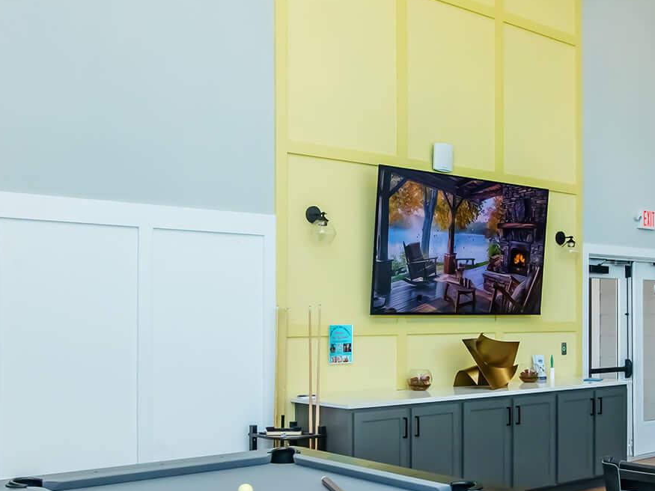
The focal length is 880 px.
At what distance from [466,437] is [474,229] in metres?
1.65

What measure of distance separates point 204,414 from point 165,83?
1.96 meters

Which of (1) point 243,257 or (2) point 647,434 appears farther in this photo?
(2) point 647,434

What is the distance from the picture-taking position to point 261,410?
5.56 m

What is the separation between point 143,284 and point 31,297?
62cm

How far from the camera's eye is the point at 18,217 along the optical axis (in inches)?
189

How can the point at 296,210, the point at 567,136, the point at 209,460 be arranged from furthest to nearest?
the point at 567,136, the point at 296,210, the point at 209,460

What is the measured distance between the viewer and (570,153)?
753 cm

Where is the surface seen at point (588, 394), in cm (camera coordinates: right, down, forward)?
(206, 117, 666)

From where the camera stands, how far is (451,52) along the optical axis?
6803mm

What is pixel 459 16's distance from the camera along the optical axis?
688 cm

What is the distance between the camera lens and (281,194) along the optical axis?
5792 mm

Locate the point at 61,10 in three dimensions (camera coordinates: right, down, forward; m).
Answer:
(-1.40, -1.22, 5.04)

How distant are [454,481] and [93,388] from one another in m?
2.80

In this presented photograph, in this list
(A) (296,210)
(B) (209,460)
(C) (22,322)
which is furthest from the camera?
(A) (296,210)

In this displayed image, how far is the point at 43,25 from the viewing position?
16.3ft

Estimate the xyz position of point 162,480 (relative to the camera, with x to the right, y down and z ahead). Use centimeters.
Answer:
(-60, 88, 324)

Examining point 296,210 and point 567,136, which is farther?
point 567,136

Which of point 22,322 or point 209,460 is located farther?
point 22,322

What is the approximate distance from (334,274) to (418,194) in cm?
87

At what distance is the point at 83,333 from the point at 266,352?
117cm

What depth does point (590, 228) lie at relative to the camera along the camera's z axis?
7.71m

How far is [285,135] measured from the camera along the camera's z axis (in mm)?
5841
